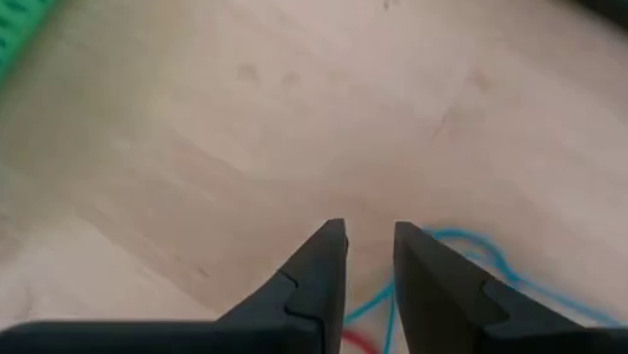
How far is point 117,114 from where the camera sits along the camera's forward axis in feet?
0.517

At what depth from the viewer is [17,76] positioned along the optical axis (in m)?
0.163

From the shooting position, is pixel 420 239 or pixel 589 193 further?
pixel 589 193

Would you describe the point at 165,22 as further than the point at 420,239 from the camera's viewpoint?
Yes

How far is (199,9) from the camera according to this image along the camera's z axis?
0.153 m

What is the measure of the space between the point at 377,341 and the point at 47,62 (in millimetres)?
162

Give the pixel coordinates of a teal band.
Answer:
(507, 270)

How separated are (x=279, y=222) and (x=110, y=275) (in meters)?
0.067

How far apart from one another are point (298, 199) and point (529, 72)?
0.301 ft

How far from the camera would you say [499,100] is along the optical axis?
5.42 inches

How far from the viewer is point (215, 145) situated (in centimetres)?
15.2

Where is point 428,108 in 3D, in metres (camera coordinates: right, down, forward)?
(0.040, -0.024, 0.141)

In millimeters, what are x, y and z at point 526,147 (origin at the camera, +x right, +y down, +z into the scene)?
(73, -10, 136)

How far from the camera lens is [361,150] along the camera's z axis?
145 mm

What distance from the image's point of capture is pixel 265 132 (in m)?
0.150

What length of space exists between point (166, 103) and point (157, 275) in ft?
0.209

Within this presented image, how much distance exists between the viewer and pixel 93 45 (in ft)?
0.523

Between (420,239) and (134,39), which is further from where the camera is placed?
(134,39)
